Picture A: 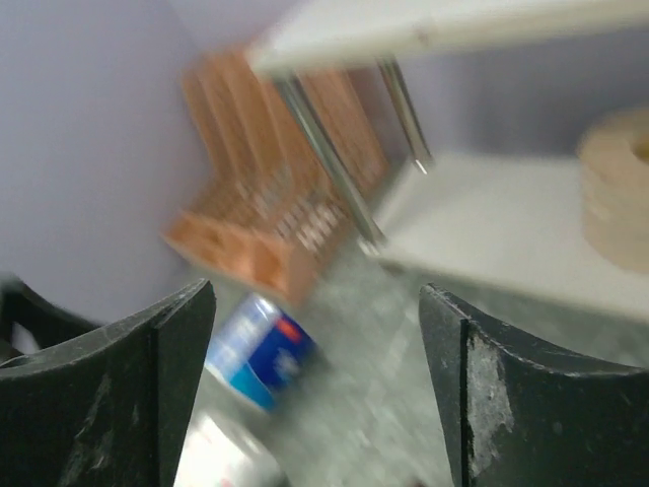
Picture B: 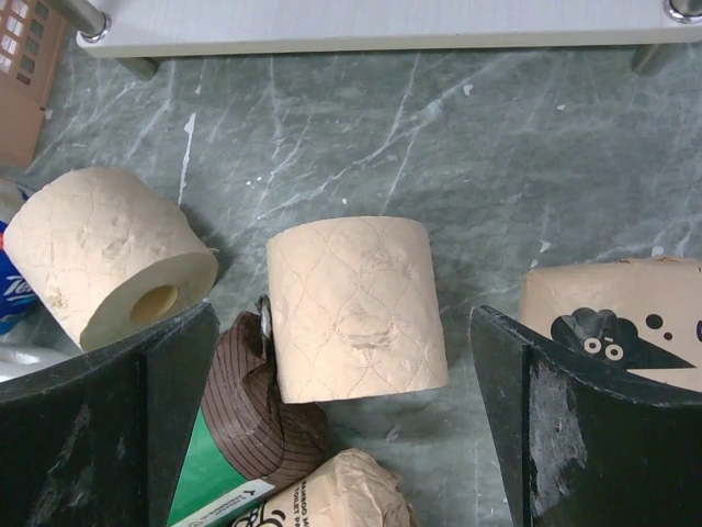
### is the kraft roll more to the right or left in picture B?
left

